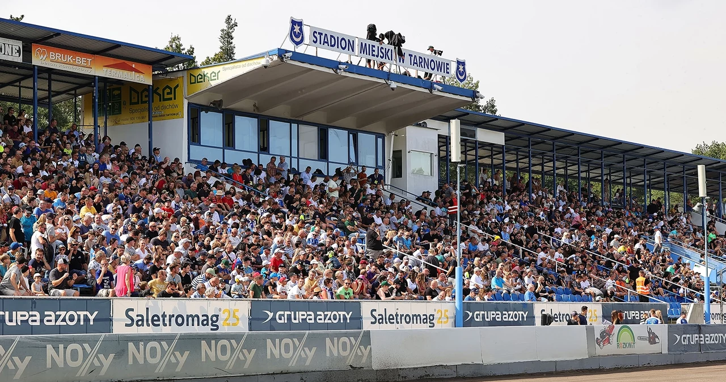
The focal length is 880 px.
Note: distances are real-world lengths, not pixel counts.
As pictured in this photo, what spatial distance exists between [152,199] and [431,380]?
8611 millimetres

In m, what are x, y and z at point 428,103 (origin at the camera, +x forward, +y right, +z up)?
(30.88, 2.30, 3.08)

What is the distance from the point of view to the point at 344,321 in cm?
1577

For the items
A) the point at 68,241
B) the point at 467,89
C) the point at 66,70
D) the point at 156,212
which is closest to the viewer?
the point at 68,241

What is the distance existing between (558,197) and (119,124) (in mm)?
19701

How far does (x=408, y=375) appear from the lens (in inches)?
586

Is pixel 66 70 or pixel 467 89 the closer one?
pixel 66 70

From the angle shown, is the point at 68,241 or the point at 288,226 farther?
the point at 288,226

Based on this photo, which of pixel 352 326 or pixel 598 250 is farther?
pixel 598 250

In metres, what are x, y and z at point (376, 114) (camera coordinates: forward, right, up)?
(31.83, 0.48, 2.76)

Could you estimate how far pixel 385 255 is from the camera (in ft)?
69.8

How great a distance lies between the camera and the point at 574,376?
53.0 feet

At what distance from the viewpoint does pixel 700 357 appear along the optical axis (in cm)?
2111

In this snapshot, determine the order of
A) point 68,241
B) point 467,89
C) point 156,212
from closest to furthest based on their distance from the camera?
point 68,241 < point 156,212 < point 467,89

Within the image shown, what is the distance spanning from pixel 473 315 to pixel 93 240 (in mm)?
7635

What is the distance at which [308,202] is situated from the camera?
24859mm

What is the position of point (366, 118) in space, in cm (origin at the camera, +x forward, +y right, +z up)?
(3212, 13, 266)

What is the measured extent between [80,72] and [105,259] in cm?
1091

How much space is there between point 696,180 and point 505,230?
26.7m

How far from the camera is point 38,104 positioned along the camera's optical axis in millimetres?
36469

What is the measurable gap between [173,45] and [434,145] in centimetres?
2533

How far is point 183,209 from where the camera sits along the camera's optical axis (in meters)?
20.2

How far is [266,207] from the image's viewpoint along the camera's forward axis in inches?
882
